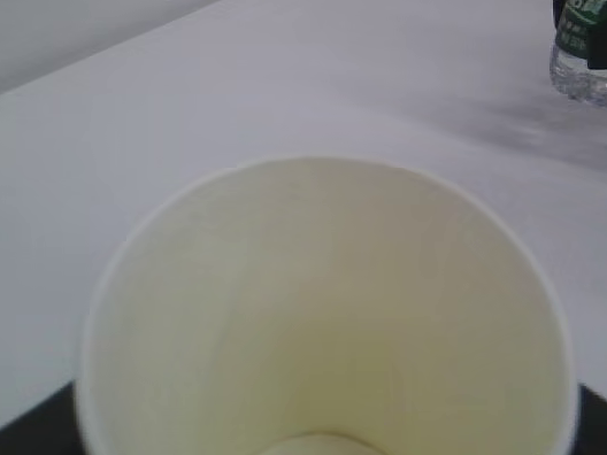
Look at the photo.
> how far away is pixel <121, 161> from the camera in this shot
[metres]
0.324 m.
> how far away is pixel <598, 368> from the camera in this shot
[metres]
0.218 m.
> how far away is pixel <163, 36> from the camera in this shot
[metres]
0.481 m.
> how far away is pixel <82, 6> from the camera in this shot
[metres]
0.442 m.
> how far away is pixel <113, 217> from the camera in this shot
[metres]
0.284 m.
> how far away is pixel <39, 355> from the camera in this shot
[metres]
0.218 m.
